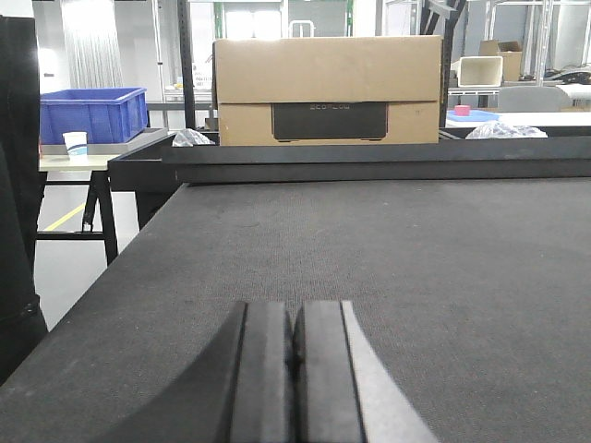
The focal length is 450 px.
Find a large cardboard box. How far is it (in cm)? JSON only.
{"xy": [335, 89], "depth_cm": 94.9}
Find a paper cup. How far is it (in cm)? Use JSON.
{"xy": [75, 140], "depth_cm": 145.0}
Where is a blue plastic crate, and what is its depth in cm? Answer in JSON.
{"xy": [112, 114], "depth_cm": 152.9}
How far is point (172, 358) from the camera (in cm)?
37.8
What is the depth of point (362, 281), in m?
0.506
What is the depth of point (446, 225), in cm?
66.8
